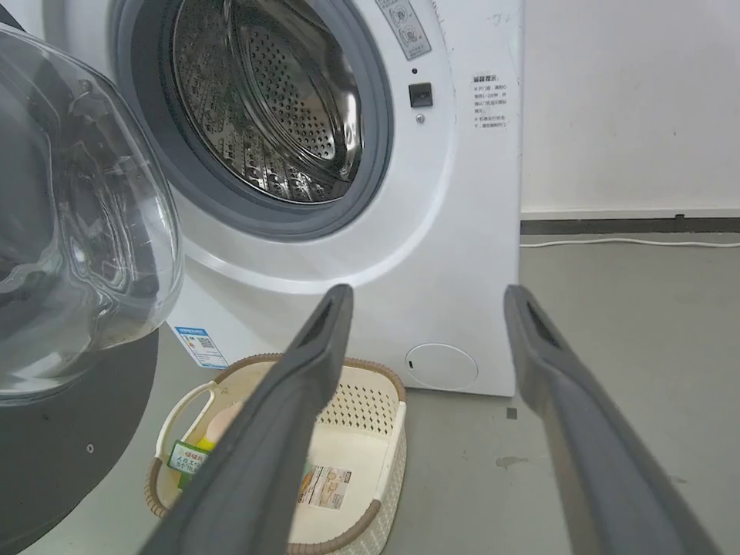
Operator: camera to the spot at pixel (420, 234) distance pls
In cm, please.
Robot: 44.7
Operator: does the spot at pixel (415, 99) sit closer to the lens than the spot at pixel (600, 347) does
Robot: yes
Operator: Compute the norm of the vector from the spot at pixel (705, 51) to the spot at pixel (420, 234). In cm, please.
Robot: 71.1
